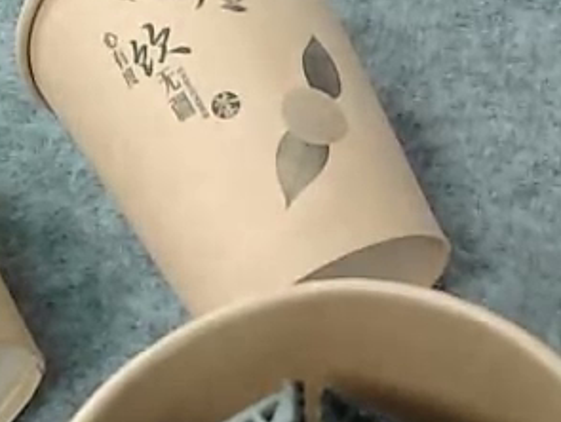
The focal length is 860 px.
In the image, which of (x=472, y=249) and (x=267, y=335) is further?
(x=472, y=249)

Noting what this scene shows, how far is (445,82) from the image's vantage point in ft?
0.80

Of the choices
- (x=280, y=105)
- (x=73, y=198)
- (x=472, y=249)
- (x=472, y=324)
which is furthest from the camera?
(x=73, y=198)

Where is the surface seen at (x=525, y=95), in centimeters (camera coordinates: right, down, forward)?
(6.9, -3.3, 23.6)

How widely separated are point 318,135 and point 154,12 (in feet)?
0.14

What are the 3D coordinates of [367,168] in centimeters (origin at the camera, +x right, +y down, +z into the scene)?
(1.7, -0.8, 16.7)

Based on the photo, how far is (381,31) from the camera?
0.26 metres

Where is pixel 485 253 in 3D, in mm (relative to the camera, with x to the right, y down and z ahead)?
(52, 11, 213)

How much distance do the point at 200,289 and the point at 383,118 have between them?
0.174 feet

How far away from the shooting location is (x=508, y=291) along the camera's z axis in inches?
8.10

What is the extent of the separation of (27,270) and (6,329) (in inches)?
2.07

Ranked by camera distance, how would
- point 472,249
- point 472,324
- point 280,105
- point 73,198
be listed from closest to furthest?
point 472,324, point 280,105, point 472,249, point 73,198

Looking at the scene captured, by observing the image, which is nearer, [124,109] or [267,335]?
[267,335]

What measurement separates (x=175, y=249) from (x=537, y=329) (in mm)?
88

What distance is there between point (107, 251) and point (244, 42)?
83 mm

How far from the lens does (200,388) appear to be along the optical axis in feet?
0.40

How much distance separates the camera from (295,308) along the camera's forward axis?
4.62 inches

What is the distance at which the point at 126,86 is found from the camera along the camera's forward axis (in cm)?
17.7

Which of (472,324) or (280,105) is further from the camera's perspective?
(280,105)

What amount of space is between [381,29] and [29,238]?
11.6cm

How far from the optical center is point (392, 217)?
164 millimetres

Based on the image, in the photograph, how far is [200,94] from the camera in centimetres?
17.0

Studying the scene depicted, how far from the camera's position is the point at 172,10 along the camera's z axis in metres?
0.18
